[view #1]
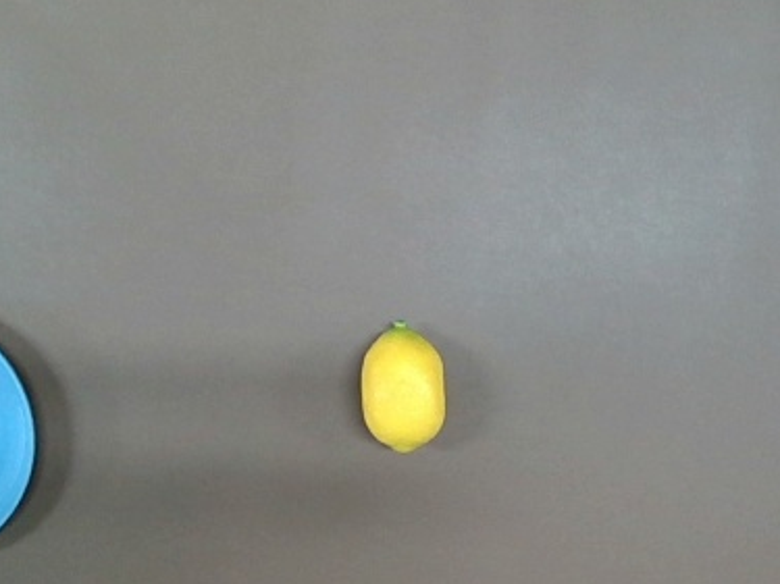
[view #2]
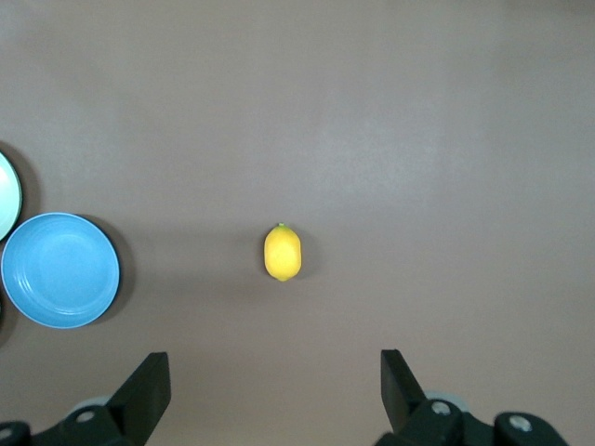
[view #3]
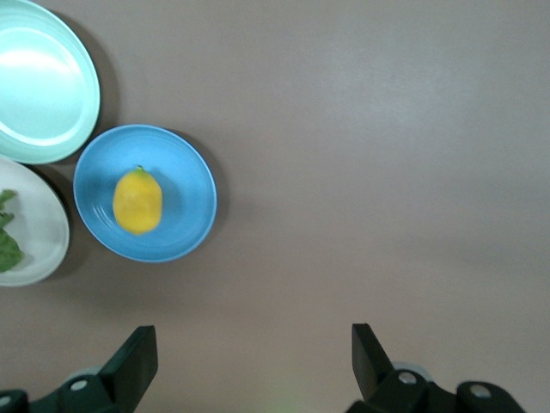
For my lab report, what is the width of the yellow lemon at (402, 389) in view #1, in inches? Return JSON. {"result_in": 2.4}
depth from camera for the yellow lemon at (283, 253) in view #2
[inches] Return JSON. {"result_in": 21.5}
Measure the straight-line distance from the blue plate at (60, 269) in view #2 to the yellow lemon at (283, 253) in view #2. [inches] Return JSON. {"result_in": 15.3}
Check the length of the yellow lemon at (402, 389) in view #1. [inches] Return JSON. {"result_in": 3.5}
